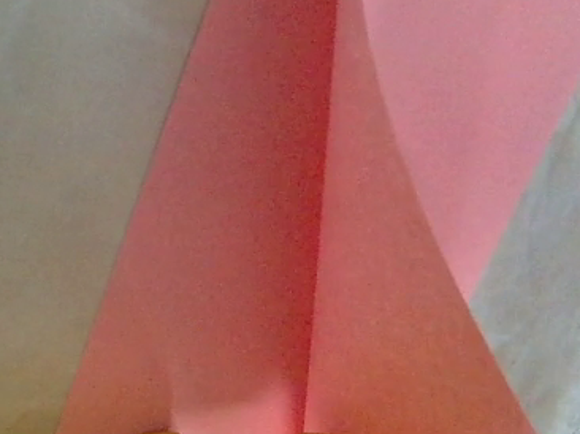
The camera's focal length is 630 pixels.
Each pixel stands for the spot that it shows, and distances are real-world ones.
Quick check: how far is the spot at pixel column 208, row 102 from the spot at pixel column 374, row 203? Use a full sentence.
The actual distance between the spot at pixel column 208, row 102 and the spot at pixel column 374, row 203 is close to 2.8 cm.
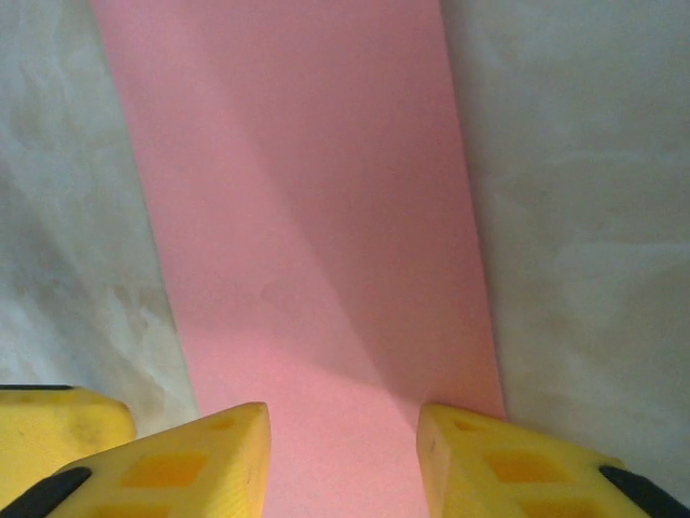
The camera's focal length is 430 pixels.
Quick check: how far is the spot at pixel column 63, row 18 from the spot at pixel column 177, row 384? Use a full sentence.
The actual distance between the spot at pixel column 63, row 18 and the spot at pixel column 177, row 384 is close to 12.3 cm.
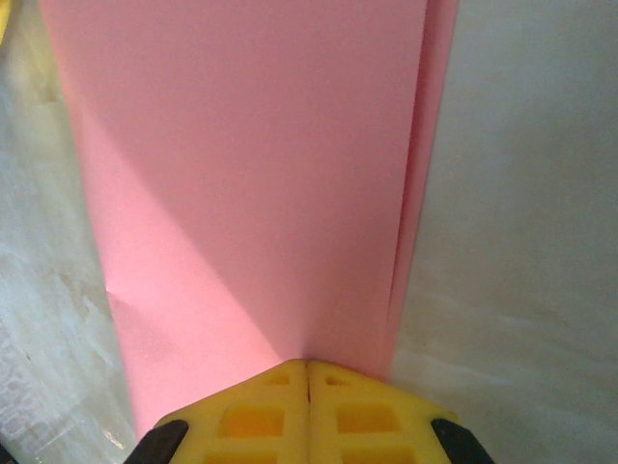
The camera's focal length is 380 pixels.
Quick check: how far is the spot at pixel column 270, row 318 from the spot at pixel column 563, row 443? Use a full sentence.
The actual distance between the spot at pixel column 270, row 318 and the spot at pixel column 563, row 443 is close to 6.1 cm.
